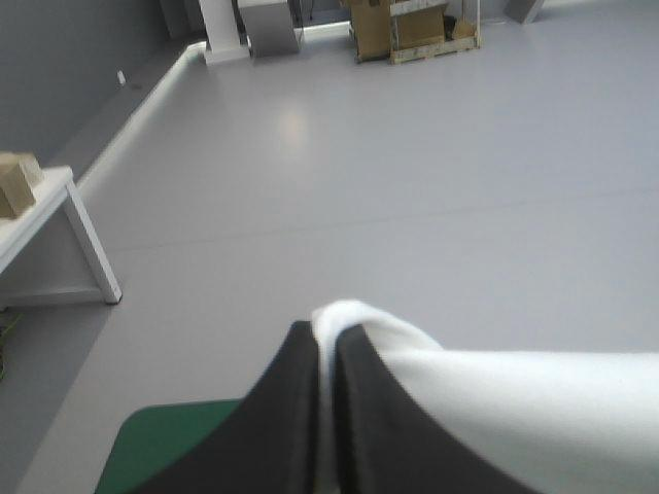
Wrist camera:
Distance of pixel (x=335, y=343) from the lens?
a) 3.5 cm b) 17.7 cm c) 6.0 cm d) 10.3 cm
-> d)
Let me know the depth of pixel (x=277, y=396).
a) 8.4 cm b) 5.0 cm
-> a)
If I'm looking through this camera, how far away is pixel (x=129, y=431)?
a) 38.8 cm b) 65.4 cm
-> b)
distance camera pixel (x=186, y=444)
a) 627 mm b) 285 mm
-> a)
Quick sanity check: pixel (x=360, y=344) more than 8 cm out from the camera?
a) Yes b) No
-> a)
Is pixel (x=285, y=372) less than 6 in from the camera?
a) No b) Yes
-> b)
